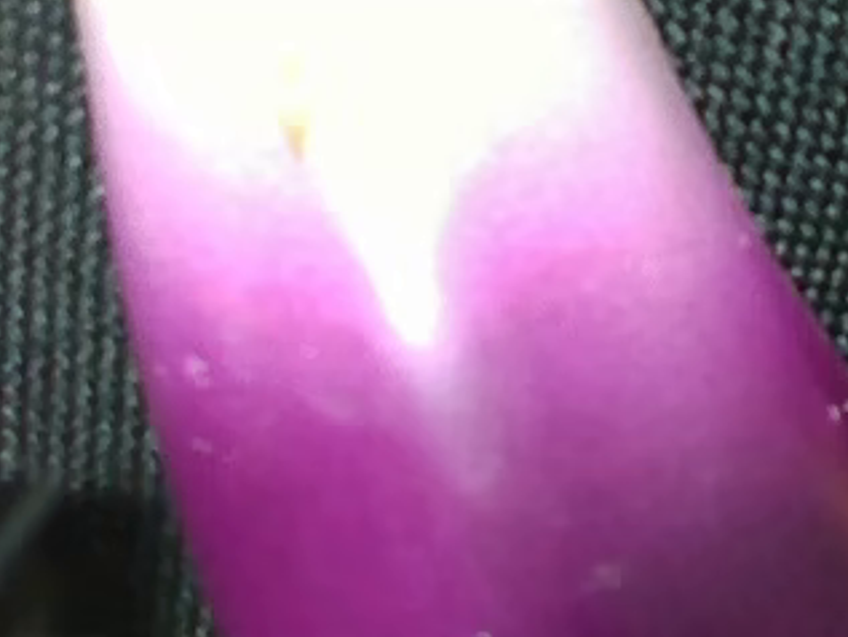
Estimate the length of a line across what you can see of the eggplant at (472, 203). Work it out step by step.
Real size ≈ 3.6 cm
Opposite edges: (139, 357), (688, 105)
Apparent size = √((688 - 139)² + (357 - 105)²) = 604 px
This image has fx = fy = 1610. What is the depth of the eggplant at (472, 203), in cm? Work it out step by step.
Depth = focal length × real size / apparent size = 1610 × 3.6 / 604 = 9.6 cm
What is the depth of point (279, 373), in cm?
9.1
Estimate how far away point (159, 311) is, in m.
0.10
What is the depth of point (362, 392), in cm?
8.9
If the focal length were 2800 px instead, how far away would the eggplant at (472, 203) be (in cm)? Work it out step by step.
Depth = focal length × real size / apparent size = 2800 × 3.6 / 604 = 16.7 cm
